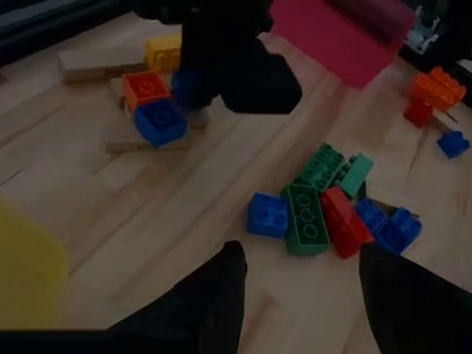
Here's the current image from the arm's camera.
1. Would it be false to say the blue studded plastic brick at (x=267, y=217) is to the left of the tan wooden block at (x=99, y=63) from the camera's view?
yes
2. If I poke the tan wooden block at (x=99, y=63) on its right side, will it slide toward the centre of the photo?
no
